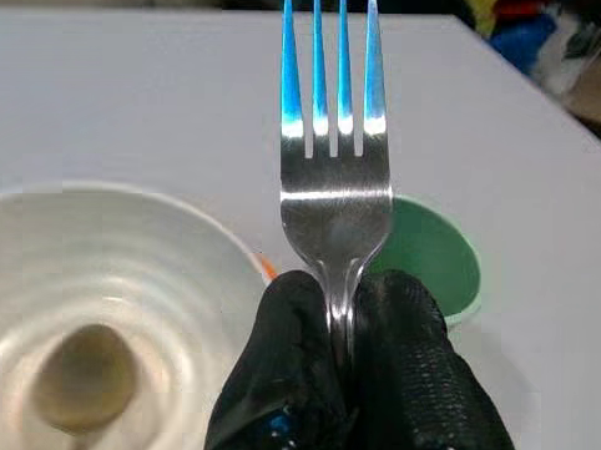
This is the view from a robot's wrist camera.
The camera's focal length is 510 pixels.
(1) Length of the straight line joining the fork at (336, 211) and pixel (140, 307)?
Solution: 157mm.
(2) Looking at this photo, what's the depth of pixel (301, 166)?
Solution: 118mm.
(3) Which object lies further away from the lens, the fork at (336, 211) or pixel (200, 360)?
Solution: Pixel (200, 360).
(4) In this picture, how far from the camera is pixel (222, 350)?
Solution: 229mm.
(5) From where this photo was taken, how far away is pixel (140, 307)?
Solution: 236mm.
(6) What's the distance from my viewpoint to pixel (1, 335)?
Solution: 213mm.
(7) Please verify whether the lens is less than 100mm from pixel (49, 388).
Solution: No.
(8) Please report the distance between the lens and pixel (277, 289).
Solution: 89mm.
